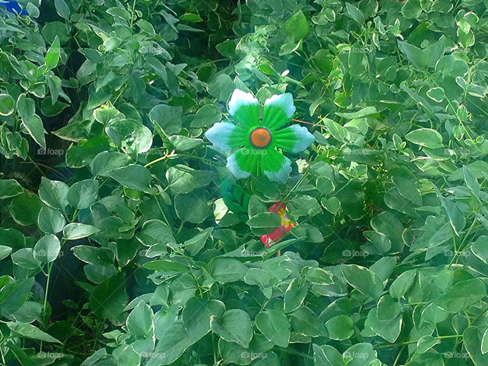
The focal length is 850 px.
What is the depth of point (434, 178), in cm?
94.2
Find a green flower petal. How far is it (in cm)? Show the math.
Pixel: (293, 139)
Edges: (273, 139), (314, 138)
Size in the image = √((314 − 273)² + (139 − 138)²) = 41 px
True size ≈ 4.5 cm
Distance from the camera = focal length × true size / size in the image = 850 × 4.5 / 41 = 93.3 cm
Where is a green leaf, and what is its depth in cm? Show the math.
Pixel: (31, 332)
Edges: (6, 323), (60, 342)
Size in the image = √((60 − 6)² + (342 − 323)²) = 57 px
True size ≈ 5.4 cm
Distance from the camera = focal length × true size / size in the image = 850 × 5.4 / 57 = 80.5 cm
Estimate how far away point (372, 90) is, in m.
1.024
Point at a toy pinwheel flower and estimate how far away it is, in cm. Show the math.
Pixel: (260, 136)
Edges: (212, 126), (308, 146)
Size in the image = √((308 − 212)² + (146 − 126)²) = 98 px
True size ≈ 10.5 cm
Distance from the camera = focal length × true size / size in the image = 850 × 10.5 / 98 = 91.1 cm
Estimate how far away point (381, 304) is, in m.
0.760
